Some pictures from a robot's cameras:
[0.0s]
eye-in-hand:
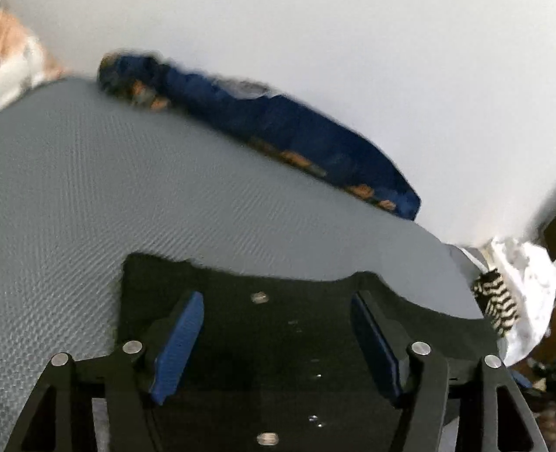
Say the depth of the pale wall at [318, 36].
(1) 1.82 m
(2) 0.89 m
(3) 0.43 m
3
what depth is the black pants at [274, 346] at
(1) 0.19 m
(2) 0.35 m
1
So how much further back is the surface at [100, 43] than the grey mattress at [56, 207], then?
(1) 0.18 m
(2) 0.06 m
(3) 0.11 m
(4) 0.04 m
1
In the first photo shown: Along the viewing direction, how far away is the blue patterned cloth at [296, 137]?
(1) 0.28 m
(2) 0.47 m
2
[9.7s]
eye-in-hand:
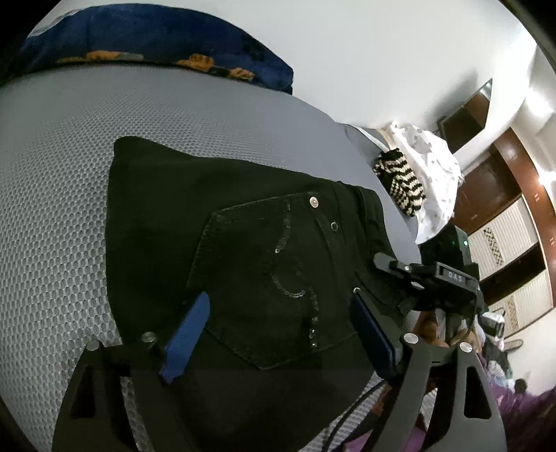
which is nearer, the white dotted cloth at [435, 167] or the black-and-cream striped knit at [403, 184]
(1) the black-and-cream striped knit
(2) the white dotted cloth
1
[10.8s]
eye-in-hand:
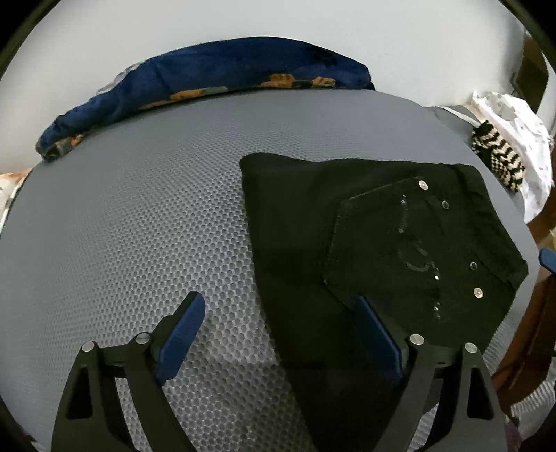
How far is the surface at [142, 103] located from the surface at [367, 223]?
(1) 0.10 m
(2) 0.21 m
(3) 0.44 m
3
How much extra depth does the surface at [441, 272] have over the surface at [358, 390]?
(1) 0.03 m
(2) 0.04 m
2
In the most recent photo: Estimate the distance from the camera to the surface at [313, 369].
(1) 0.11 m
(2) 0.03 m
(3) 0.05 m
1
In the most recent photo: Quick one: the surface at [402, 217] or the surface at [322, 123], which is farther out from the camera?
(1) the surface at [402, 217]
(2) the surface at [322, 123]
2
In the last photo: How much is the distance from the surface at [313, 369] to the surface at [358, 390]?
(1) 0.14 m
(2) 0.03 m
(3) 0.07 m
2
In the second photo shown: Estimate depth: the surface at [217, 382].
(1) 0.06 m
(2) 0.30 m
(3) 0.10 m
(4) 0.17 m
3
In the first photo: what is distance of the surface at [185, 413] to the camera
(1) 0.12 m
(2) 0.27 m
1
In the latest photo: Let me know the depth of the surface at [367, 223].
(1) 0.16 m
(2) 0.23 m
1
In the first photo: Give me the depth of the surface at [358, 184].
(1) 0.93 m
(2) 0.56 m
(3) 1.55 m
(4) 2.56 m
2
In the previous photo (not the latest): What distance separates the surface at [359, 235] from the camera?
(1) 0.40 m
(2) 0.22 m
2
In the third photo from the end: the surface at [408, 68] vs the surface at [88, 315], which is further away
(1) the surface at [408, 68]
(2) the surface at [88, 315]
1
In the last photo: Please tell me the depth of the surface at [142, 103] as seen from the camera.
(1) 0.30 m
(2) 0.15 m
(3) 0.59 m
1
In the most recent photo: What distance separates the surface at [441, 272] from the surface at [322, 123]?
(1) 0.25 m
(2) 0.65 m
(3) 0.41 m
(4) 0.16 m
1
